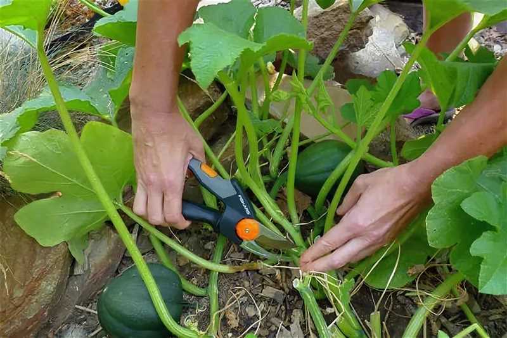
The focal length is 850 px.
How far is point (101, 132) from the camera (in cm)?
107.6
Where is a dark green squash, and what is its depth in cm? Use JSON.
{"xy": [321, 165], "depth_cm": 120.8}
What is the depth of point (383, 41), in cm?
163.8
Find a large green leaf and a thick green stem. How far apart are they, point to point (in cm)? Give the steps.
Large green leaf: at (67, 180), depth ≈ 110.1 cm
Thick green stem: at (108, 201), depth ≈ 104.6 cm
Gap across the image ≈ 6.7 cm
Depth gap = 110.1 − 104.6 = 5.5 cm
Straight-line distance = √(gap across the image² + depth gap²) = √(6.7² + 5.5²) = 8.7 cm
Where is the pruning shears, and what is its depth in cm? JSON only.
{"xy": [232, 214], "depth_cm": 110.4}
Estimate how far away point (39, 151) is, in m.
1.081
